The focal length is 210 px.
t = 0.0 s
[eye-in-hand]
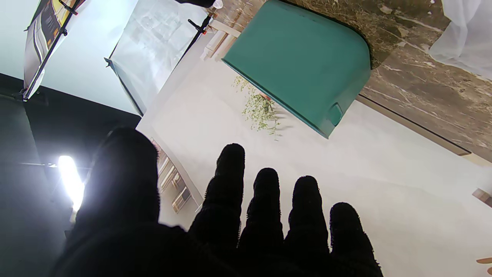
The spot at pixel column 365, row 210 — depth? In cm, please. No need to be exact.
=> 54 centimeters
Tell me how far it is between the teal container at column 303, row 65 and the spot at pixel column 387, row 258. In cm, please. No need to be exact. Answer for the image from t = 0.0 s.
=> 49 centimeters
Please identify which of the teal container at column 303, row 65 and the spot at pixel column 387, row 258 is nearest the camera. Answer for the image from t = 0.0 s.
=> the teal container at column 303, row 65
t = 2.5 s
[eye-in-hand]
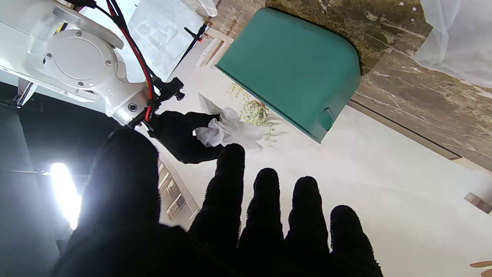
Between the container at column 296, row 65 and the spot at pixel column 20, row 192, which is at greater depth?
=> the spot at pixel column 20, row 192
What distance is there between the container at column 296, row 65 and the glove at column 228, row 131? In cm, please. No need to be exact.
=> 15 centimeters
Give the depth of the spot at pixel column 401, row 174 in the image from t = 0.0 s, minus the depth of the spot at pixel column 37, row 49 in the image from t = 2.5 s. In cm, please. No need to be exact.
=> 26 centimeters
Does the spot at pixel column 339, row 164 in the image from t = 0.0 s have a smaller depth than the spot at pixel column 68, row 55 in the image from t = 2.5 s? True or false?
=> false
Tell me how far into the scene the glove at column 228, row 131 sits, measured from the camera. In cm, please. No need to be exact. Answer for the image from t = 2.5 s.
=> 37 centimeters
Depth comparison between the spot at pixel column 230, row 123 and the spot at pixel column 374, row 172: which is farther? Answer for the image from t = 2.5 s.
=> the spot at pixel column 374, row 172
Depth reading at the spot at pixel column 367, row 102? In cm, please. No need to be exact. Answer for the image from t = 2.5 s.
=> 49 centimeters
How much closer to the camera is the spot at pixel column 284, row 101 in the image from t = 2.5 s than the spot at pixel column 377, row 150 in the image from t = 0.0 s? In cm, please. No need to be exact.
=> 24 centimeters
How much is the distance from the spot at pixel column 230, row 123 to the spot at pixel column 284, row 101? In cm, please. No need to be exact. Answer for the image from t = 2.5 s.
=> 10 centimeters
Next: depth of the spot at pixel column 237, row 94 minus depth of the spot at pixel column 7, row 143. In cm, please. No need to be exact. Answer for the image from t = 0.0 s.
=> -158 centimeters
